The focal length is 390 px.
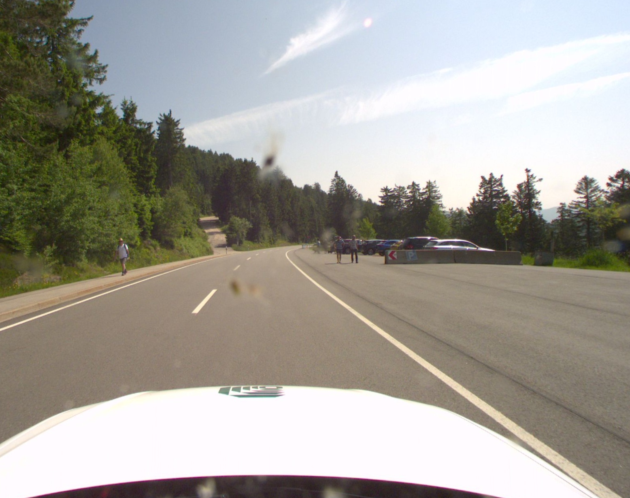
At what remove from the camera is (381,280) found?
14849 millimetres

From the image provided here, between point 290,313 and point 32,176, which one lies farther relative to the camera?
point 32,176

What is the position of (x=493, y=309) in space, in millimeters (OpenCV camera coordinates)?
(3584, 1224, 9055)

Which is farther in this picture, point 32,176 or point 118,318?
point 32,176

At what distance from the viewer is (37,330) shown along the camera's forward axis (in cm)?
624

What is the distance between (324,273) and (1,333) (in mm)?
13515

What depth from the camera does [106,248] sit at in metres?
21.2

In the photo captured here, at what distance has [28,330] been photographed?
6.35 meters

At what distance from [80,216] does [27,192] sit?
10.6ft

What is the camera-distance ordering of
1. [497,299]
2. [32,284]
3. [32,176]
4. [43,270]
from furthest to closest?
[32,176], [43,270], [32,284], [497,299]

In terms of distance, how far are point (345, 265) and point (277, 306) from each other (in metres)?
14.6

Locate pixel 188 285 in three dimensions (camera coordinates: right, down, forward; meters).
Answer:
(-4.40, 1.24, 12.86)

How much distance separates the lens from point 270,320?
7419 millimetres

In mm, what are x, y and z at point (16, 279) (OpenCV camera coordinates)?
(-9469, 976, 10963)

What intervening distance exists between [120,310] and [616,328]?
9.22 metres

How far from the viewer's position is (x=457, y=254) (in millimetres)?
25237

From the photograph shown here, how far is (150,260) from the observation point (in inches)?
1034

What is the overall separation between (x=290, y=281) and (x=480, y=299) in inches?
243

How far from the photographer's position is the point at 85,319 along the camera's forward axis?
7.28 meters

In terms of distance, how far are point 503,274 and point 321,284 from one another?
25.6 feet

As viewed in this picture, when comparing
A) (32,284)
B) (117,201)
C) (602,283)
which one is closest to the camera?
(32,284)

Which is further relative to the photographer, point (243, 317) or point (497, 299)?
point (497, 299)

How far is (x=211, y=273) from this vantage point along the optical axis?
17.7 meters
